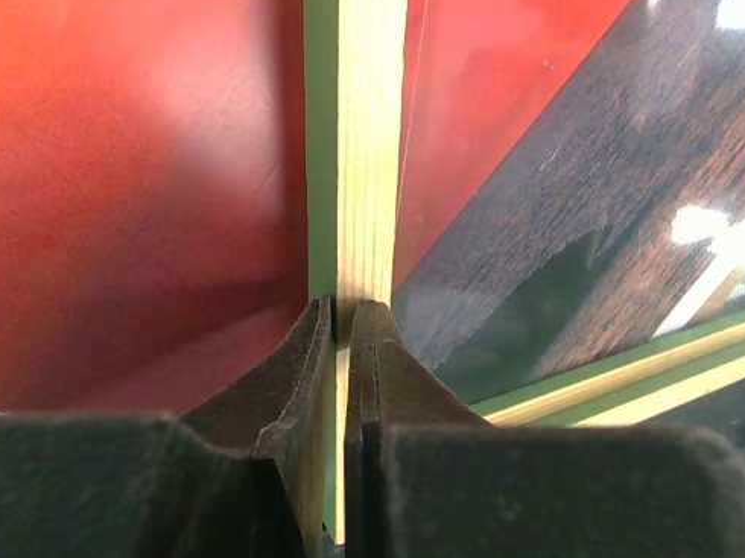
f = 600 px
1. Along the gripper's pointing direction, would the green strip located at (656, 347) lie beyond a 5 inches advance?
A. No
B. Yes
A. No
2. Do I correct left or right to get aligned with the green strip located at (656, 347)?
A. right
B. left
A. right
